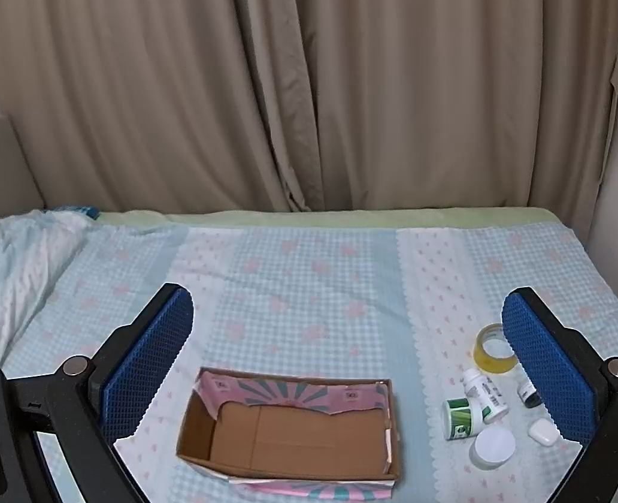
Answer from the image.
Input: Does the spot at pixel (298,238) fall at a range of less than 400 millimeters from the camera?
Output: No.
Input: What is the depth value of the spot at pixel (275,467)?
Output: Its depth is about 500 millimeters.
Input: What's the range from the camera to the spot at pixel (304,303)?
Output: I'd say 785 millimeters.
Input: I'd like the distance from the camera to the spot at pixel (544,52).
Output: 697 millimeters, roughly.
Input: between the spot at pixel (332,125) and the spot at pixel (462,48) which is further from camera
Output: Farther: the spot at pixel (332,125)
